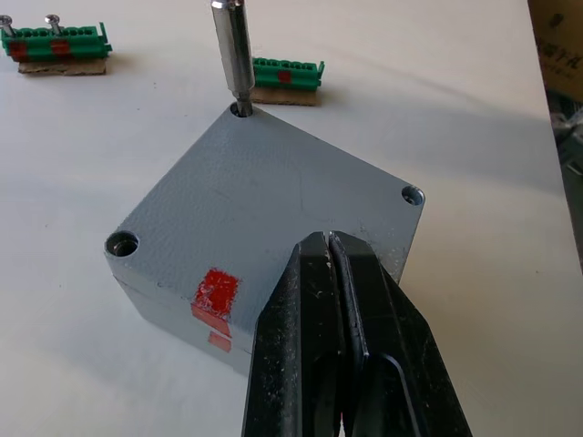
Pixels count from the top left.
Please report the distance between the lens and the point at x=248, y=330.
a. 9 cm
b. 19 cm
a
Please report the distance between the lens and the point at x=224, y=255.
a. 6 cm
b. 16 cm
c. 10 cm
c
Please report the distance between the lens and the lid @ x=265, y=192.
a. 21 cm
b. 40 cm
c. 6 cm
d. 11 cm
d
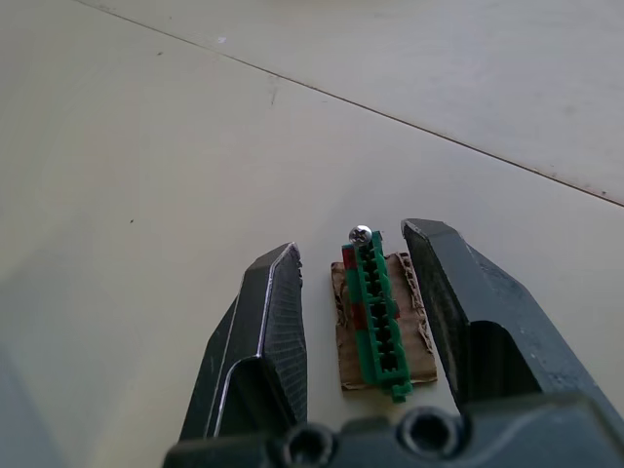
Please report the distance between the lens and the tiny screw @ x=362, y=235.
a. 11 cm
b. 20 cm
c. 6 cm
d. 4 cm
a
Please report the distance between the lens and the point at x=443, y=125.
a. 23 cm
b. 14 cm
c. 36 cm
b
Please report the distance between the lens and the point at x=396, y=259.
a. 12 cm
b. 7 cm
a
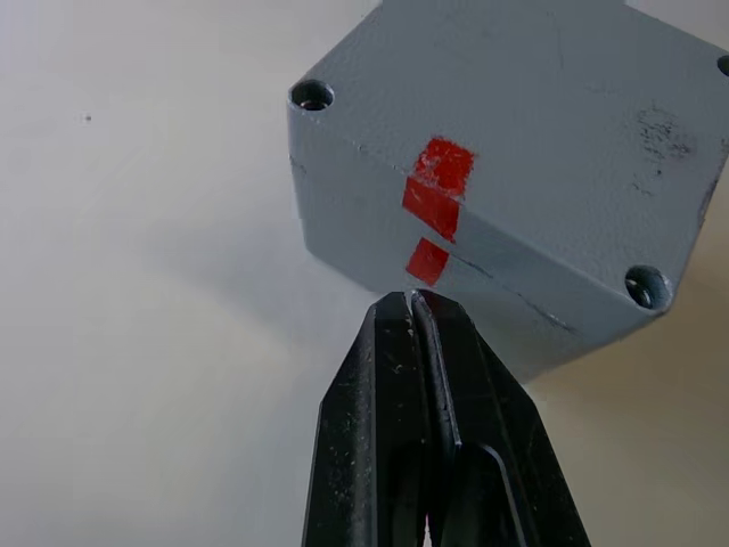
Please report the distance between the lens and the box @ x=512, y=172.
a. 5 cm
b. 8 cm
b
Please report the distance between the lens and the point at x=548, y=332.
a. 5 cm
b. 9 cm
b
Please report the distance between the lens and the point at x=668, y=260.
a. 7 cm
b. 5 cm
a
